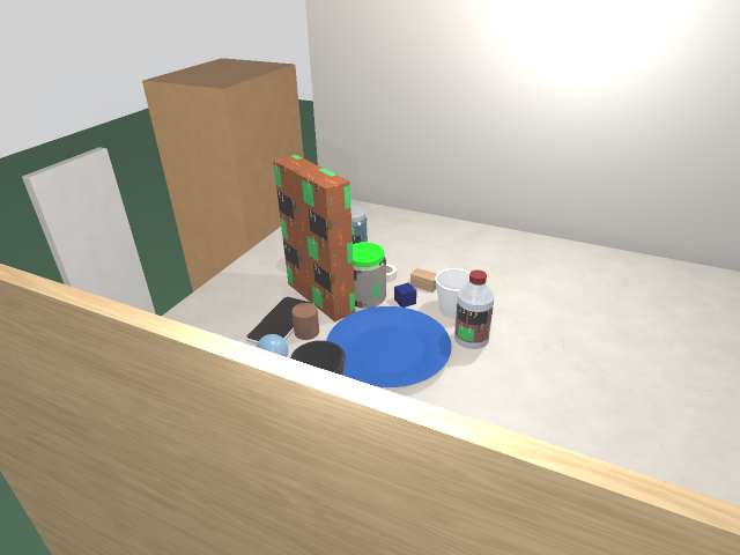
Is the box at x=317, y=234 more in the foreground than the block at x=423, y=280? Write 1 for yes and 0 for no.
1

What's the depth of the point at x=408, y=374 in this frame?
93.2 centimetres

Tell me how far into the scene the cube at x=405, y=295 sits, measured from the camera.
110.0 centimetres

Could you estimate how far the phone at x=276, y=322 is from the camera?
106.9 centimetres

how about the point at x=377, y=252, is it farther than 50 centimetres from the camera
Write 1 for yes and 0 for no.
1

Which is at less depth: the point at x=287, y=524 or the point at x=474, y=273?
the point at x=287, y=524

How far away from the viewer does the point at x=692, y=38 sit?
103.4 centimetres

